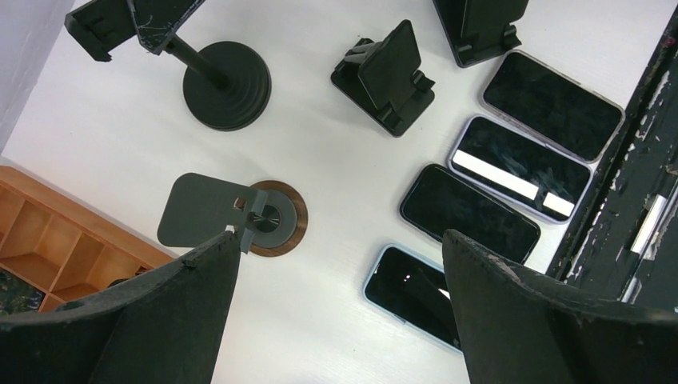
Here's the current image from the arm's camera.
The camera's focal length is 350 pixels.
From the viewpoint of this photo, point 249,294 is 425 millimetres away.
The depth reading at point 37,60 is 467 millimetres.
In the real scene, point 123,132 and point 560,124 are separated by 540 millimetres, point to point.
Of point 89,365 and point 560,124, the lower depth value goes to point 89,365.
